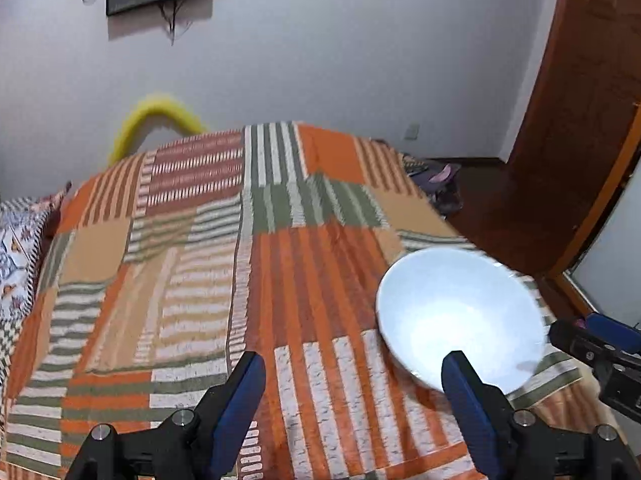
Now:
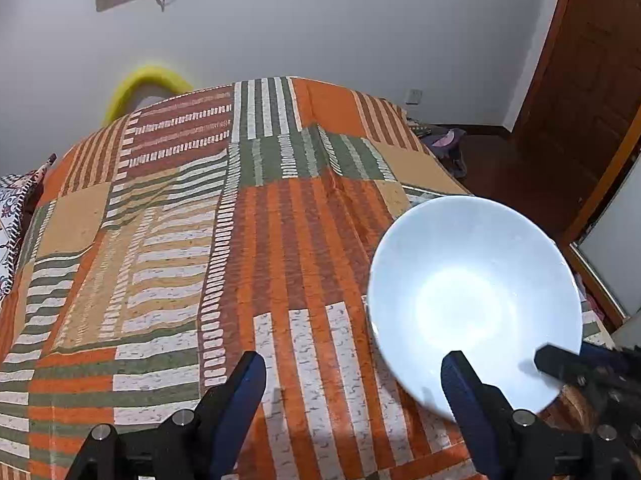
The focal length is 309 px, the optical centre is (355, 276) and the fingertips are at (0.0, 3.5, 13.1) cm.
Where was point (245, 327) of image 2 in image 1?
[267, 357]
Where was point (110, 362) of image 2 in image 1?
[146, 384]
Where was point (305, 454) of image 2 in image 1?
[317, 455]
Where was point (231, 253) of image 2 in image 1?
[251, 293]
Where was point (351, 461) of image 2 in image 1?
[354, 460]
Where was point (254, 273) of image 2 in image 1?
[272, 311]
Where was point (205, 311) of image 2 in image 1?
[232, 343]
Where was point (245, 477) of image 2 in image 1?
[267, 475]
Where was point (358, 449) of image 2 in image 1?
[359, 451]
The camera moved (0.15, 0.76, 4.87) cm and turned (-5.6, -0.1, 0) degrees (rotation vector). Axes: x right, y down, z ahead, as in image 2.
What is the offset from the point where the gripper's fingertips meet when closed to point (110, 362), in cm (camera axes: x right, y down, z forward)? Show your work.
In image 1: (146, 384)
Lens distortion: too large to triangulate
Depth: about 16.6 cm
Right of the camera: about -17.9 cm
Down from the camera: about 6.3 cm
Offset = (right, down, depth) - fingertips = (-17.9, 6.3, 16.6) - (0.0, 3.5, 13.1) = (-17.9, 2.8, 3.5) cm
Would closing now pinch that exact spot? no
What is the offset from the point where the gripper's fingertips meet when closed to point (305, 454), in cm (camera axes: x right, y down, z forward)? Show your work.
In image 1: (317, 455)
Lens distortion: too large to triangulate
Depth: about 13.9 cm
Right of the camera: about -2.6 cm
Down from the camera: about 9.2 cm
Offset = (right, down, depth) - fingertips = (-2.6, 9.2, 13.9) - (0.0, 3.5, 13.1) = (-2.6, 5.7, 0.8) cm
Would closing now pinch that exact spot? no
